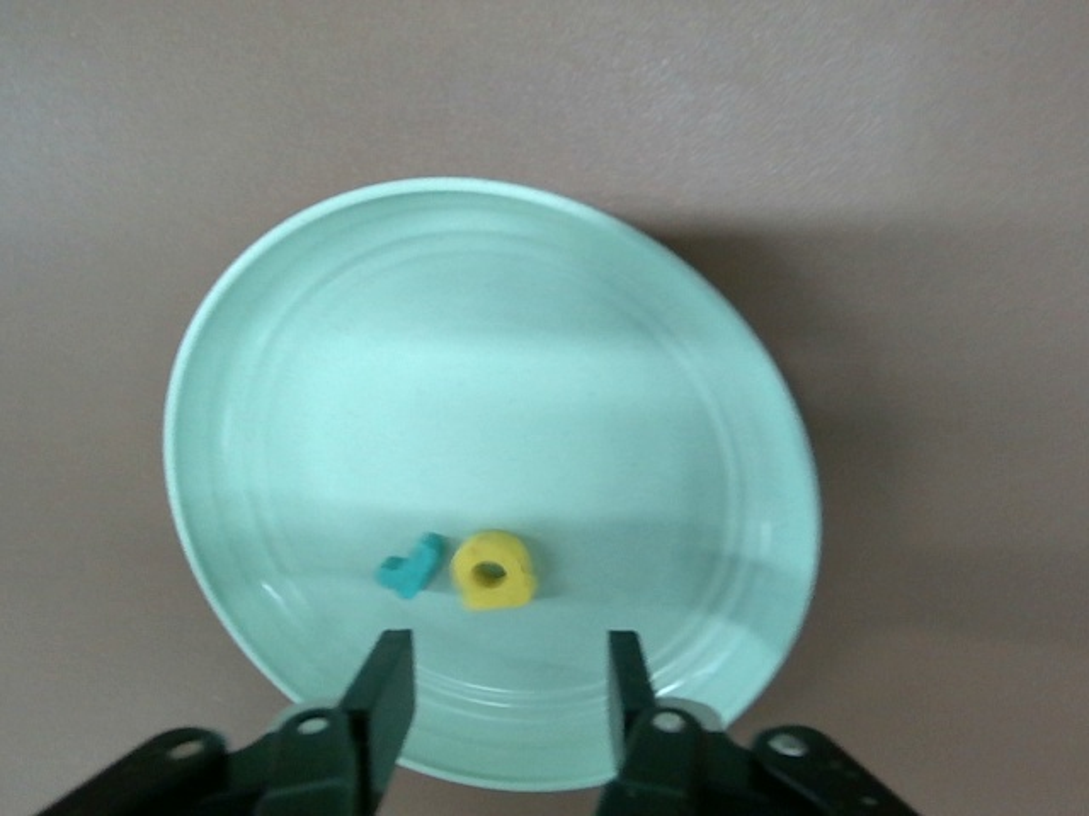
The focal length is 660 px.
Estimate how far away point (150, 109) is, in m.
0.197
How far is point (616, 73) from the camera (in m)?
0.171
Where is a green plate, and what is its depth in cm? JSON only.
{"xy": [455, 357], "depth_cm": 19.8}
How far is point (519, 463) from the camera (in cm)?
20.5
